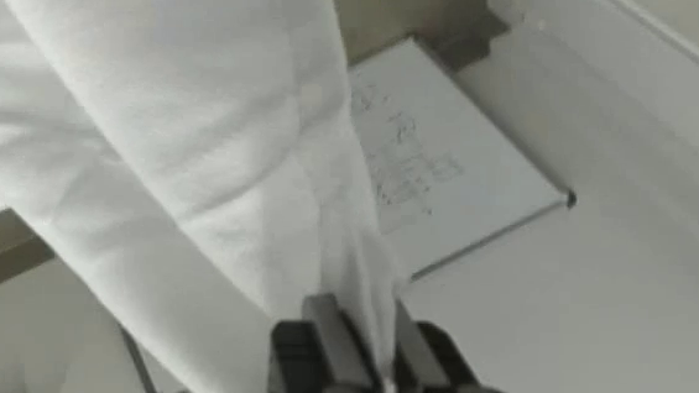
**Question:** what is distance of the spot at (566, 278) to the camera
Options: 5.3 ft | 8.2 ft | 2.2 ft | 3.4 ft
**Answer:** 5.3 ft

**Question:** From where this photo was taken, how far away is the spot at (631, 53)?
Options: 5.9 ft | 3.7 ft | 2.3 ft
**Answer:** 5.9 ft

**Question:** Tell me how far into the scene the spot at (9, 335) sits, measured from the camera.
Options: 0.6 ft | 1.3 ft | 2.7 ft | 5.5 ft
**Answer:** 5.5 ft

**Question:** Report the depth value at the spot at (638, 241).
Options: 3.6 ft | 5.4 ft
**Answer:** 5.4 ft

